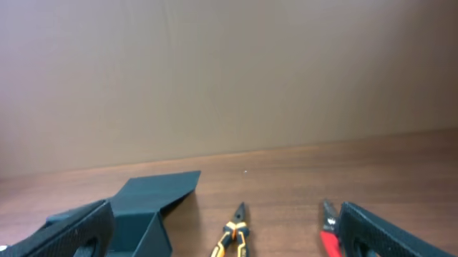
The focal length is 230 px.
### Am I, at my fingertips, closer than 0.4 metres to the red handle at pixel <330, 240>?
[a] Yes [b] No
a

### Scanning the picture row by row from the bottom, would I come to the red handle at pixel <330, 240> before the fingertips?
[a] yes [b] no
a

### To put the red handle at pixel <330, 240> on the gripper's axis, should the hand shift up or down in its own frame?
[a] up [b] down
b

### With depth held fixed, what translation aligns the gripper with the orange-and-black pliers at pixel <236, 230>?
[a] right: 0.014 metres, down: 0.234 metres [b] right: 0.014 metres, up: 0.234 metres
a

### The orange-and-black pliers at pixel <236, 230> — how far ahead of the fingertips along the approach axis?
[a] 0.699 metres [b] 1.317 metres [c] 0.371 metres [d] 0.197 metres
d

